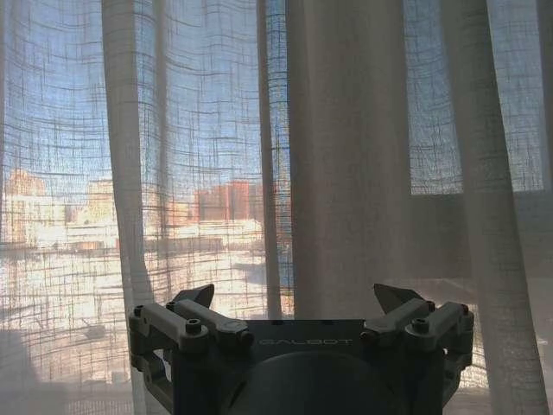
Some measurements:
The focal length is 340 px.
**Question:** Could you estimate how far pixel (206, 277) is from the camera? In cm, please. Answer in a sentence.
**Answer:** Pixel (206, 277) has a depth from the camera of 63.1 centimetres.

